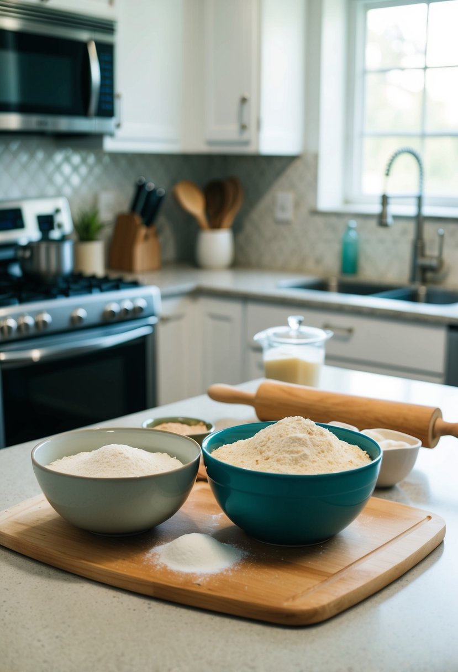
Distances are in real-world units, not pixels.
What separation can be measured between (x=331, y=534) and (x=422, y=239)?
245 centimetres

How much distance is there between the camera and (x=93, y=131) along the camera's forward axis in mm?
2990

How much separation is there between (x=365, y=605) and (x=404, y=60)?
3.07 m

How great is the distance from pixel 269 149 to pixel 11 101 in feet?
4.00

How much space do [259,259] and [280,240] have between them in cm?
17

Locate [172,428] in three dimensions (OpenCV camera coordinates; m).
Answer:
(-0.10, 0.16, 1.32)

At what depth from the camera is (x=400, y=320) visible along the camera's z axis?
2.71 meters

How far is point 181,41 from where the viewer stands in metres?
3.42

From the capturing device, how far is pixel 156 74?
3.34m

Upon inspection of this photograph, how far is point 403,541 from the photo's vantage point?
3.14 feet

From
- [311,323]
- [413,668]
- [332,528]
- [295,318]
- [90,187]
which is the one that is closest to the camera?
[413,668]

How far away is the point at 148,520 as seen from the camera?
36.2 inches

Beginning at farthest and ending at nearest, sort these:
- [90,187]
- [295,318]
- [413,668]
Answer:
[90,187] → [295,318] → [413,668]

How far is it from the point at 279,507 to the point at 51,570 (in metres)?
0.28

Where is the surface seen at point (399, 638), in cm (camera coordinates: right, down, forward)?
(17, 30, 78)

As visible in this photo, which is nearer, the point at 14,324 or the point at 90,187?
the point at 14,324

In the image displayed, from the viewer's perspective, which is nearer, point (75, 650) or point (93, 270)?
point (75, 650)

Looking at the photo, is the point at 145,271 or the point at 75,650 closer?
the point at 75,650

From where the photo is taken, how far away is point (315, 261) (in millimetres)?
3688

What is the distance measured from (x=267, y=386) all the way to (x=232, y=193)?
2.59 meters

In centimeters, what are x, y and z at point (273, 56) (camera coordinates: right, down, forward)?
(19, -122, 338)

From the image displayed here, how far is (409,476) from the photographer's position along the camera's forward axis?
4.04 feet

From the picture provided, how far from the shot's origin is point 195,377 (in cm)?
345
